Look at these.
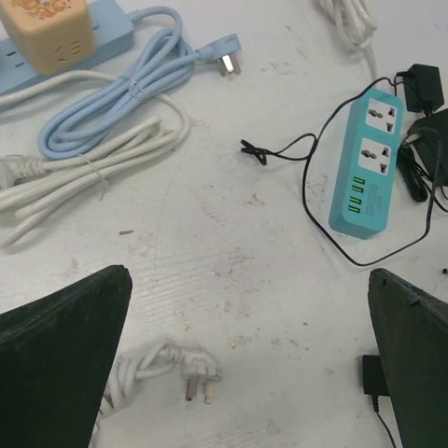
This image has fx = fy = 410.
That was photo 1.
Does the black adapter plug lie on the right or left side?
Right
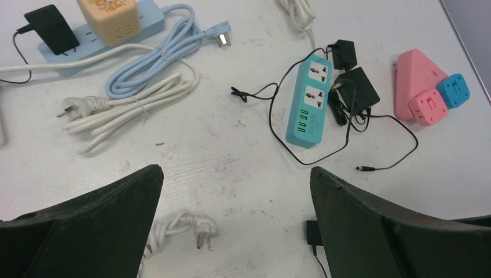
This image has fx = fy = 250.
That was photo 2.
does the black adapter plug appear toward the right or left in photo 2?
Right
